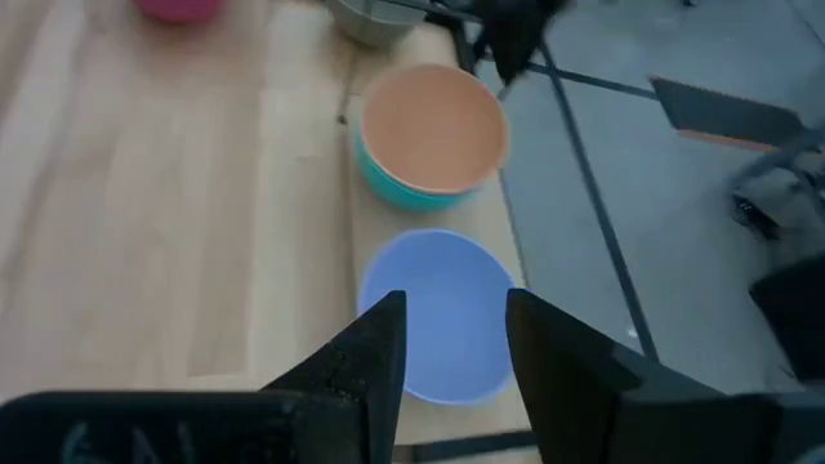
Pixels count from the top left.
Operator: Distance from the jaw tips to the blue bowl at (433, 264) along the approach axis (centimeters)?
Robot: 26.5cm
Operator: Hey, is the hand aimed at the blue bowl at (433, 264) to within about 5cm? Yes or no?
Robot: no
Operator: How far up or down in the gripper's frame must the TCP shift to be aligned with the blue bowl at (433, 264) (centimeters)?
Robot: down: 10.9cm
